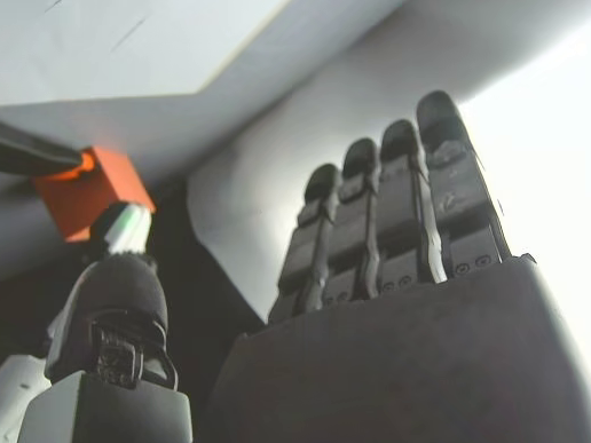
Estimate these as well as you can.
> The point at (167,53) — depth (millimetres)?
230 mm
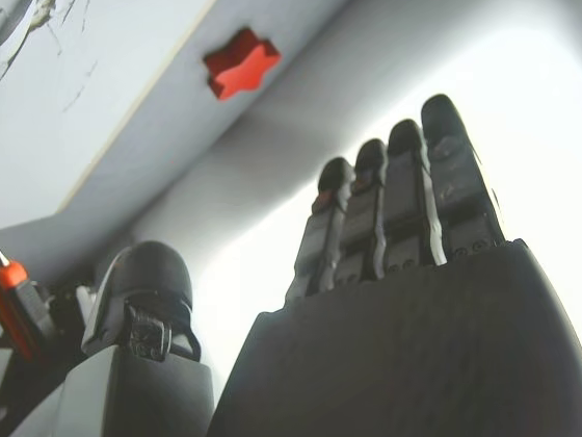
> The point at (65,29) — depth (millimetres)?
158 mm
